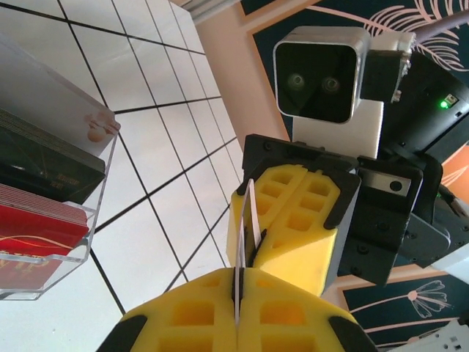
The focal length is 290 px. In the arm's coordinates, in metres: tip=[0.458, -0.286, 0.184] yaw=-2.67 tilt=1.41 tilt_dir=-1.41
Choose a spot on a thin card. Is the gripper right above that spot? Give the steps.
Thin card: pixel (249, 212)
Spot straight below the gripper: left of the picture
Gap right in the picture ≈ 0.004 m
Gap up in the picture ≈ 0.029 m
Picture right, in the arm's axes = (cos(yaw), sin(yaw)) = (cos(-2.67), sin(-2.67)) = (-0.891, -0.454)
Picture up, in the arm's axes = (-sin(yaw), cos(yaw)) = (0.454, -0.891)
Move = gap right * picture right + gap up * picture up = 0.004 * (-0.891, -0.454) + 0.029 * (0.454, -0.891) = (0.010, -0.028) m
Target = tip + move = (0.458, -0.286) + (0.010, -0.028) = (0.468, -0.314) m
Distance to move = sqrt(0.010^2 + (-0.028)^2) = 0.030 m
Lined up (within 0.02 m)? 0.030 >= 0.02, so no
